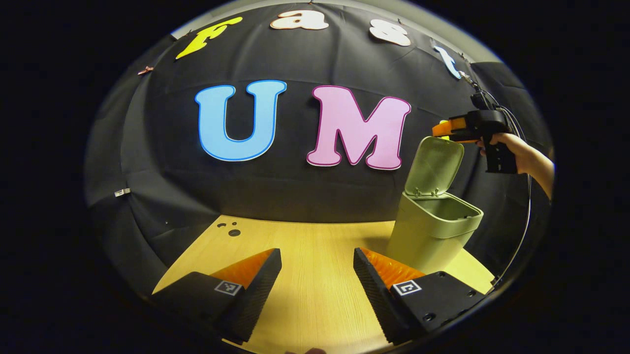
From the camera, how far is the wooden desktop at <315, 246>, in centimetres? 53.7
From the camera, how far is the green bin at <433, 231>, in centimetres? 24.1
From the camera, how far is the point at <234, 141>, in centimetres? 44.3
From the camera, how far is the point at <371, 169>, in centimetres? 54.8
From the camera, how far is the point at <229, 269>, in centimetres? 8.9
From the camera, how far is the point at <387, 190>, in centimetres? 59.2
